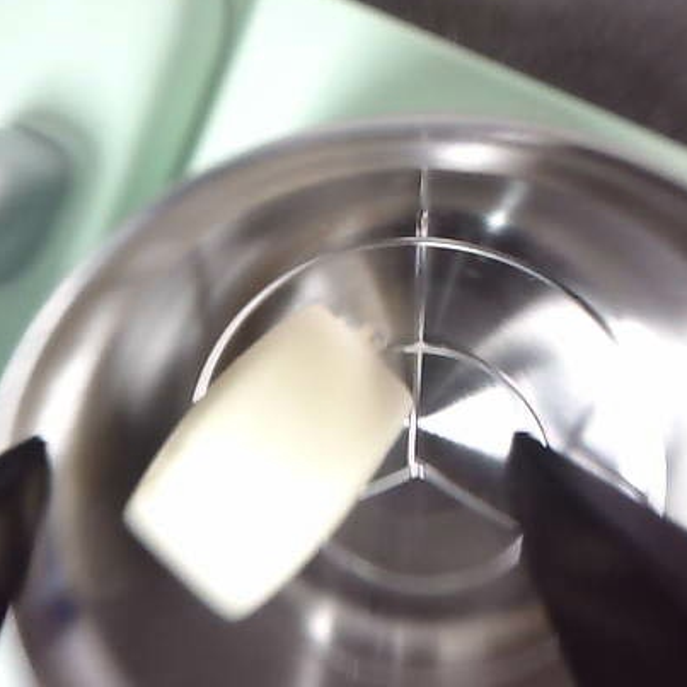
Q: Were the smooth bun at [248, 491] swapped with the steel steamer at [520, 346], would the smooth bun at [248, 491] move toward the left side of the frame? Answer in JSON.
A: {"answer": "no"}
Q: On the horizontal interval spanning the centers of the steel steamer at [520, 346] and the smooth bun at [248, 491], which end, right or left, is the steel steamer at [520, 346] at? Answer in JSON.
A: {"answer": "right"}
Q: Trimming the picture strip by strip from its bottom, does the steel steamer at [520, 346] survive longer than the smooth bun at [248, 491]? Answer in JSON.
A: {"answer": "yes"}
